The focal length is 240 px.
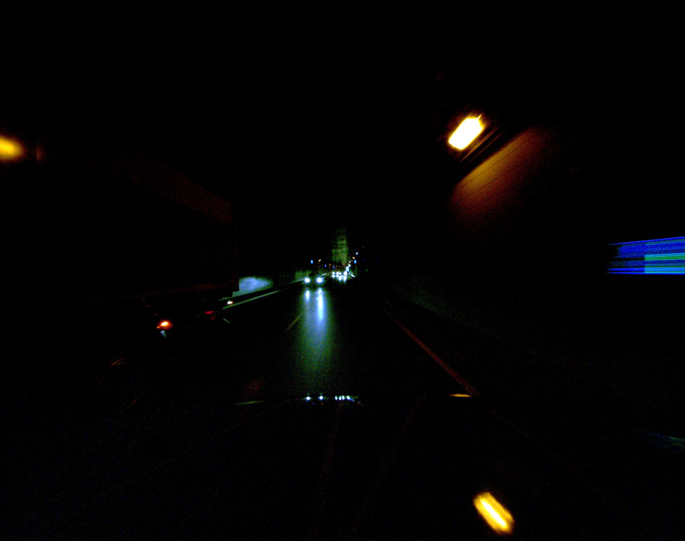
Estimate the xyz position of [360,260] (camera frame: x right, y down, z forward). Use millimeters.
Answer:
(2679, -1995, 38291)

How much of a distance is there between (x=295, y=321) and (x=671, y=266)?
7639 mm

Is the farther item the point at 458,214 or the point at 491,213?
the point at 458,214

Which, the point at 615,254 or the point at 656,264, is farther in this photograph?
the point at 615,254

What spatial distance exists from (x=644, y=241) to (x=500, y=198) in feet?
7.76

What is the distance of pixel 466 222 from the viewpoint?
5.34m

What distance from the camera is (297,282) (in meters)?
30.6

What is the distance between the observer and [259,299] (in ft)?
47.4

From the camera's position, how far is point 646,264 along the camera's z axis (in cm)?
215

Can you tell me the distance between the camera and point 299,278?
3344cm

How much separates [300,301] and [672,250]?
41.8 ft

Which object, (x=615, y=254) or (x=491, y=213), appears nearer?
(x=615, y=254)

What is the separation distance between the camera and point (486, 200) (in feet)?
15.2

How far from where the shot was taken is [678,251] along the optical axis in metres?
1.96

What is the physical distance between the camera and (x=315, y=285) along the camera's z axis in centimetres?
2642

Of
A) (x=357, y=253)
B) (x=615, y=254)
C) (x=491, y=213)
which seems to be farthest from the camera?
(x=357, y=253)

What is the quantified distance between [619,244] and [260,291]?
17749 mm

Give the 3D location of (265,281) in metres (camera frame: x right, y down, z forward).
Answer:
(-6.12, 0.64, 18.70)

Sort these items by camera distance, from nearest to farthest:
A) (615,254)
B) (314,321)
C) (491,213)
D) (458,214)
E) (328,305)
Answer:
(615,254) < (491,213) < (458,214) < (314,321) < (328,305)

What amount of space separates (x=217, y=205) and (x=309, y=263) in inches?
1529

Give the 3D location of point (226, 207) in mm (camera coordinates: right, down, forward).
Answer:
(-2190, -1229, 4485)

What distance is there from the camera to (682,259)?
1940 mm

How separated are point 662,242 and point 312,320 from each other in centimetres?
747
